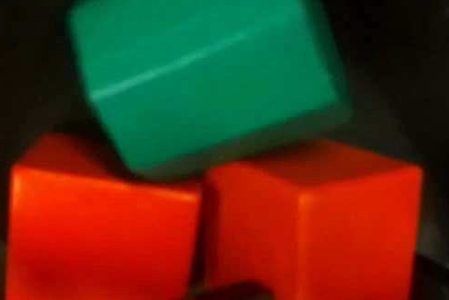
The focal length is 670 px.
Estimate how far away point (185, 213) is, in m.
0.125
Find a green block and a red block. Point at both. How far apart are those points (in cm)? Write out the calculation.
Green block: at (211, 71), depth ≈ 10.9 cm
Red block: at (313, 204), depth ≈ 11.4 cm
Gap in the image plane ≈ 2.8 cm
Depth gap = 11.4 - 10.9 = 0.5 cm
Distance = √(gap in the image plane² + depth gap²) = √(2.8² + 0.5²) = 2.8 cm
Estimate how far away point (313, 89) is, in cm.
11.0
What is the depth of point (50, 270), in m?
0.126
